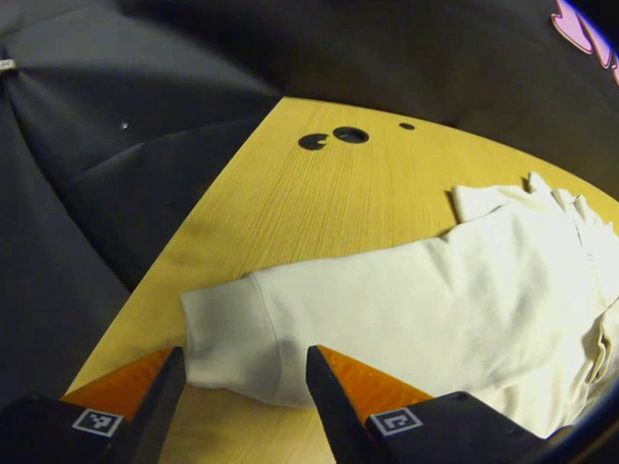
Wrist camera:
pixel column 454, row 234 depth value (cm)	26.5
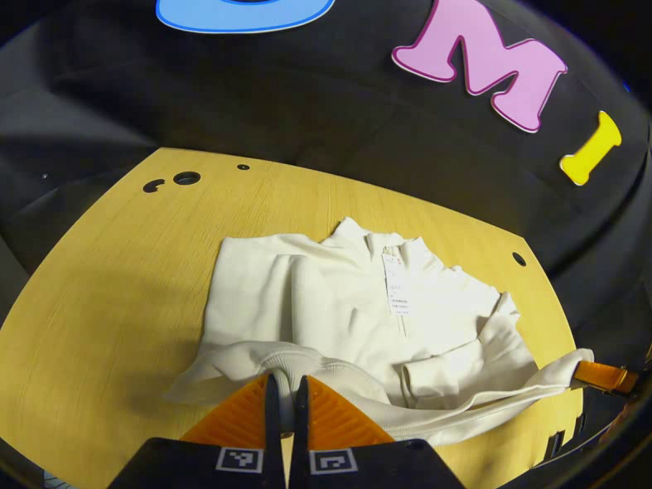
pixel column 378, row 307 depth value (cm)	34.6
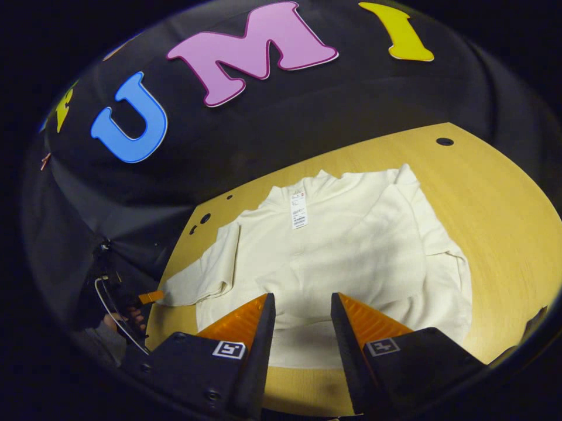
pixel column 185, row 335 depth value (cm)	6.7
